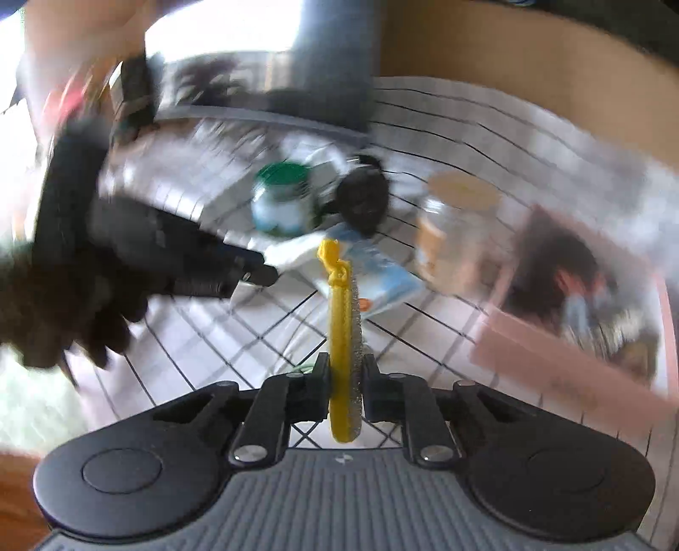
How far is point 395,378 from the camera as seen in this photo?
3.75 inches

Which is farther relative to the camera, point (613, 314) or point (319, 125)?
point (319, 125)

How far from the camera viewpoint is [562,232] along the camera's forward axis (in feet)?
1.01

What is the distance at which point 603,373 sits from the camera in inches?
6.93

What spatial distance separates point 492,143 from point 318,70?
9.65 inches

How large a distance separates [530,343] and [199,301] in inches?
12.11

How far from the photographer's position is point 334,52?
30.6 cm

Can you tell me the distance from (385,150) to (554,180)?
0.24 m

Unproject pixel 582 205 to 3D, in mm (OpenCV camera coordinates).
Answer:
(309, -114, 328)

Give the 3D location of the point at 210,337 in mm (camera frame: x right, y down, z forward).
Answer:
(-129, 43, 276)

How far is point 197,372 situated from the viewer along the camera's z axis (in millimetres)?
250

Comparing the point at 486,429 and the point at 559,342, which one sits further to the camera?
the point at 559,342

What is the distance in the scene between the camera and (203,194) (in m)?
0.39

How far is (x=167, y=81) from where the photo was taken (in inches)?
20.54

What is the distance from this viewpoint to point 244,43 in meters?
0.37

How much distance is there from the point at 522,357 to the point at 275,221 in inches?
10.84

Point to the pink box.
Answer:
(565, 335)

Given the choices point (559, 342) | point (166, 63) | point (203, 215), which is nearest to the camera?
point (559, 342)
